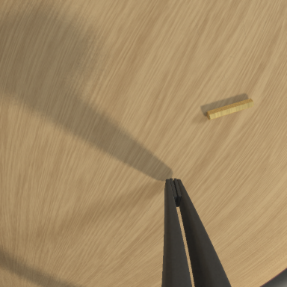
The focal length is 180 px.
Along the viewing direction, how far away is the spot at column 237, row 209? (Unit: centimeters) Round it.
18 cm
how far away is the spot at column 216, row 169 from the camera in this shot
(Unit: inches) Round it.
6 in
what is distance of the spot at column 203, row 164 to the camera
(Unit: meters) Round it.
0.15 m
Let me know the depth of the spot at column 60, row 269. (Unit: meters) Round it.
0.22 m
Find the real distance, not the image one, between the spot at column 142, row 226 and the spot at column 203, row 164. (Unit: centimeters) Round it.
9 cm
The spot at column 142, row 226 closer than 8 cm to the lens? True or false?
false
